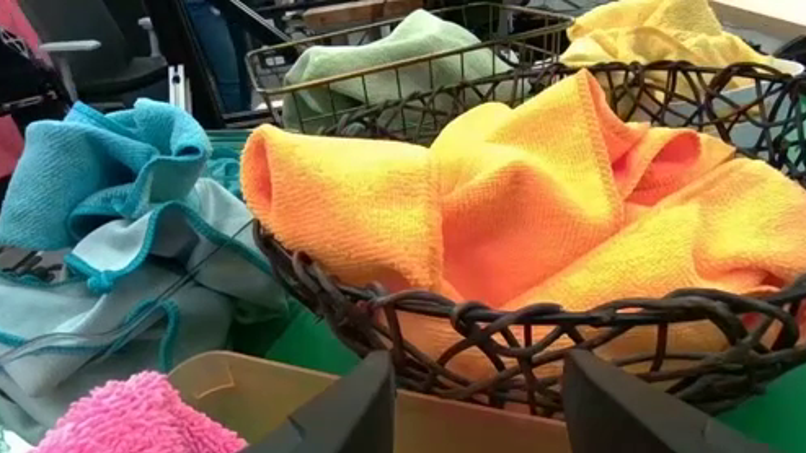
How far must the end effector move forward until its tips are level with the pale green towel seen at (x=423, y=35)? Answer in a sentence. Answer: Only counting the approach direction, the pale green towel seen at (x=423, y=35) is forward of the fingertip plane by 0.402 m.
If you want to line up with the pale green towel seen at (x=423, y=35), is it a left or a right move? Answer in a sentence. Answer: Aligning the TCP with the pale green towel seen at (x=423, y=35) requires a shift to the left.
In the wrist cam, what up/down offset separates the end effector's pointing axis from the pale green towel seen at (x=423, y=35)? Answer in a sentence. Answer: Aligning the fingers with the pale green towel seen at (x=423, y=35), as seen in the wrist camera, takes a vertical move of 0.104 m up.
